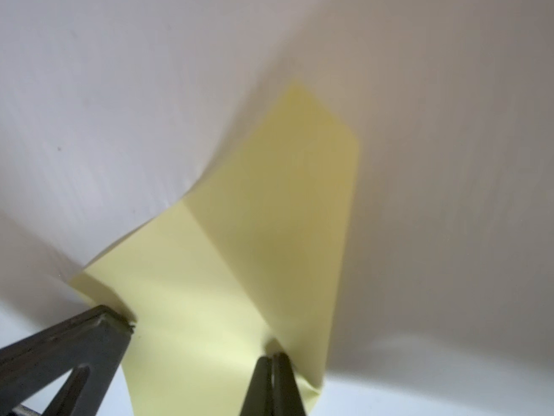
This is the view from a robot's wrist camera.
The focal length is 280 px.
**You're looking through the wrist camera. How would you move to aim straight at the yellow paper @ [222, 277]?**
Left 1.3 centimetres, up 3.8 centimetres.

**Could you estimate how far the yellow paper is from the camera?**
About 7.9 centimetres.

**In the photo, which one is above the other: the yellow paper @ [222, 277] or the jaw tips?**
The yellow paper @ [222, 277].

